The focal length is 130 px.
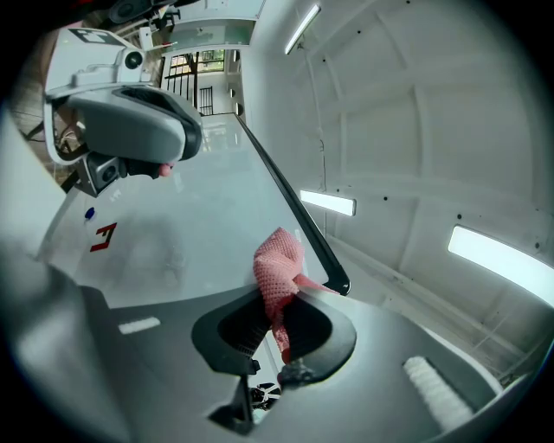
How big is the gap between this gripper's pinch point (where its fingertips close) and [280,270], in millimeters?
19

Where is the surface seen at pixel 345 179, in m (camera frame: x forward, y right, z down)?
(2.342, 1.327, -0.772)

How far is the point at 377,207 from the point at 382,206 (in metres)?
0.083

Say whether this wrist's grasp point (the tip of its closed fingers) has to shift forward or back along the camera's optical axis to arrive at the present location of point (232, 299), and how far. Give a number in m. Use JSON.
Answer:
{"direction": "back", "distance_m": 0.030}

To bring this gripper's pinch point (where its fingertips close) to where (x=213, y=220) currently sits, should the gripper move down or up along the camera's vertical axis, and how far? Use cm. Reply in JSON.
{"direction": "up", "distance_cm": 5.1}

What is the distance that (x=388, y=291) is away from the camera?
1.503 meters

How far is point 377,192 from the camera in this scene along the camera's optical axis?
69.56 inches

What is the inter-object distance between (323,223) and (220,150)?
297.1 cm

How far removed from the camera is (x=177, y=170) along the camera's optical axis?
8.94 inches

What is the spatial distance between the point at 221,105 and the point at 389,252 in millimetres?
7454

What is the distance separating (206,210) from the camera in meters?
0.166

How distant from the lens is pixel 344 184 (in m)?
2.412

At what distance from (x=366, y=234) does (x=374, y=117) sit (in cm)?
196.8

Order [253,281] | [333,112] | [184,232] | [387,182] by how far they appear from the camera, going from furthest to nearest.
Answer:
1. [333,112]
2. [387,182]
3. [184,232]
4. [253,281]

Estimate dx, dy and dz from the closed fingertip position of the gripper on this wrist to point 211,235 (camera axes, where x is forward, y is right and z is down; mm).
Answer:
(35, -70, -34)

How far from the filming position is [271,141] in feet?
11.104

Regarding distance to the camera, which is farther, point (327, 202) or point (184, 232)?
point (327, 202)

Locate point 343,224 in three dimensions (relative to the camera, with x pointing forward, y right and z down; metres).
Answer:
(2.608, 1.383, 0.118)

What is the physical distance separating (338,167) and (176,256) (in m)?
2.919

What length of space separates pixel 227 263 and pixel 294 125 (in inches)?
159.45

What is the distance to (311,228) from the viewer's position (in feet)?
0.525

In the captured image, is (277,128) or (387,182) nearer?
(387,182)

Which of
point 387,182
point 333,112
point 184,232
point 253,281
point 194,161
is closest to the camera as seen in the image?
point 253,281

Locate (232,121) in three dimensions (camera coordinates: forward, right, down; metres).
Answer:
(0.557, -0.231, -0.495)

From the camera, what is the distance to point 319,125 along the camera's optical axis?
5.575 ft

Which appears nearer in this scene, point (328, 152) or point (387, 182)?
point (387, 182)

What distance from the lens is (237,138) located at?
0.364 meters
